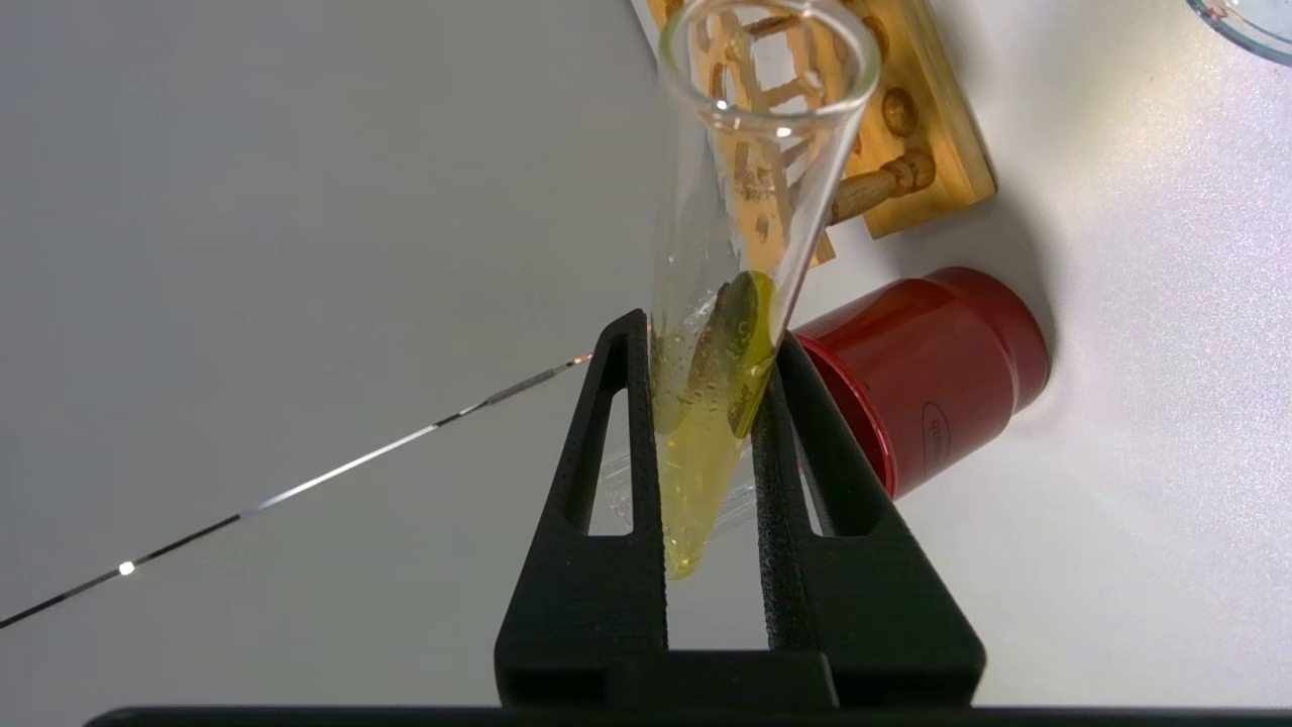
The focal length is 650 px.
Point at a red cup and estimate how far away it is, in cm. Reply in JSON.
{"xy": [931, 356], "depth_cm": 24.6}
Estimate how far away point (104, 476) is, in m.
0.351
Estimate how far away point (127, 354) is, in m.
0.355
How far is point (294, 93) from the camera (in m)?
0.379
